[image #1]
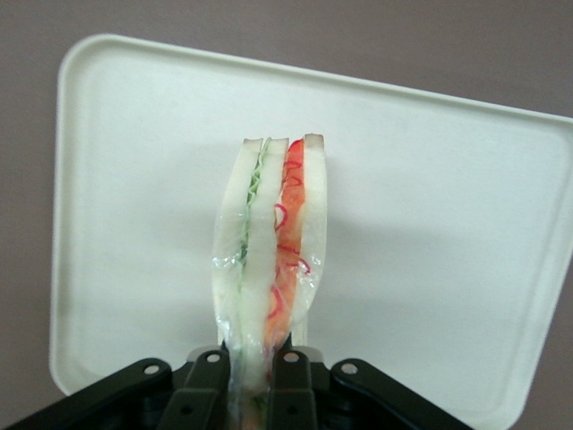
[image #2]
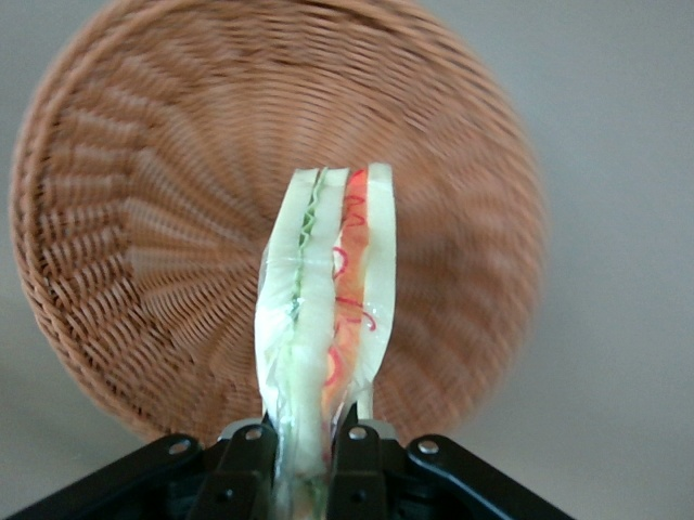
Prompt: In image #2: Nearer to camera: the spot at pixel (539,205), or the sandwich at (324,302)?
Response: The sandwich at (324,302).

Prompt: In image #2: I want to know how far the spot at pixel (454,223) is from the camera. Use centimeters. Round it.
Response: 26 cm.

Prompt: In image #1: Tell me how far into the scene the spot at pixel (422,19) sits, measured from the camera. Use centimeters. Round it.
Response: 24 cm.

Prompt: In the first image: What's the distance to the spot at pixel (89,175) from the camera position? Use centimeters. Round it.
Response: 24 cm.

